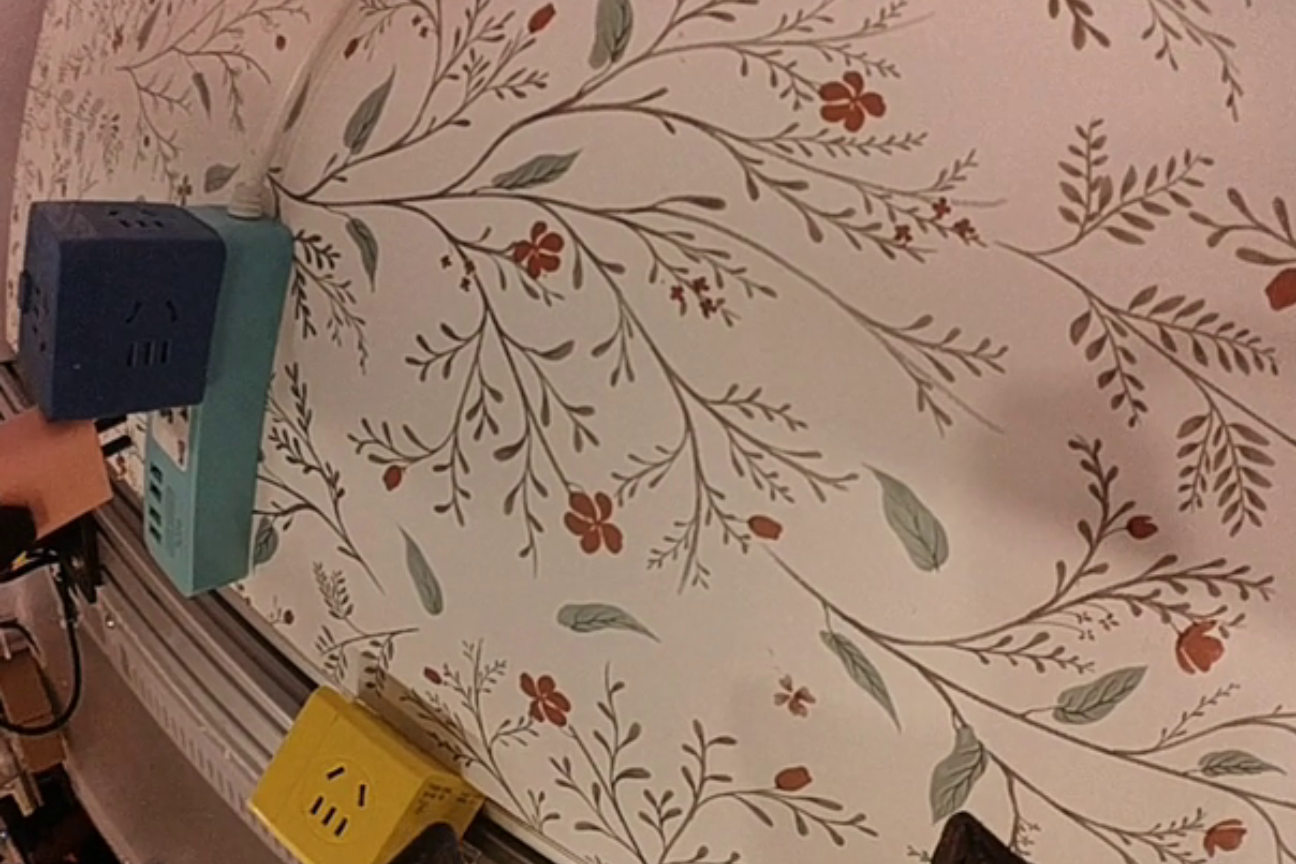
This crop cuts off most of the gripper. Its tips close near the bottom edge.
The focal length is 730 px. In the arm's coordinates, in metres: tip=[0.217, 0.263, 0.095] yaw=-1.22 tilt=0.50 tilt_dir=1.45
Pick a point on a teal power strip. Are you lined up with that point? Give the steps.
Teal power strip: at (202, 447)
Where the gripper would land: (854, 634)
Offset right in the image ~ -0.229 m
Offset up in the image ~ 0.040 m
Image right, in the arm's axes = (cos(yaw), sin(yaw)) = (cos(-1.22), sin(-1.22)) = (0.344, -0.939)
Image up, in the arm's axes = (-sin(yaw), cos(yaw)) = (0.939, 0.344)
Move = offset right * image right + offset up * image up = -0.229 * (0.344, -0.939) + 0.040 * (0.939, 0.344) = (-0.041, 0.229) m
Target = tip + move = (0.217, 0.263) + (-0.041, 0.229) = (0.176, 0.492) m
Distance to move = sqrt((-0.041)**2 + 0.229**2) = 0.233 m
Lined up (within 0.02 m)? 0.233 >= 0.02, so no
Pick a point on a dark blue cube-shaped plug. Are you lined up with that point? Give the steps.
Dark blue cube-shaped plug: at (121, 275)
Where the gripper would land: (854, 634)
Offset right in the image ~ -0.186 m
Offset up in the image ~ 0.100 m
Image right, in the arm's axes = (cos(yaw), sin(yaw)) = (cos(-1.22), sin(-1.22)) = (0.344, -0.939)
Image up, in the arm's axes = (-sin(yaw), cos(yaw)) = (0.939, 0.344)
Move = offset right * image right + offset up * image up = -0.186 * (0.344, -0.939) + 0.100 * (0.939, 0.344) = (0.030, 0.209) m
Target = tip + move = (0.217, 0.263) + (0.030, 0.209) = (0.247, 0.472) m
Distance to move = sqrt(0.030**2 + 0.209**2) = 0.211 m
Lined up (within 0.02 m)? 0.211 >= 0.02, so no
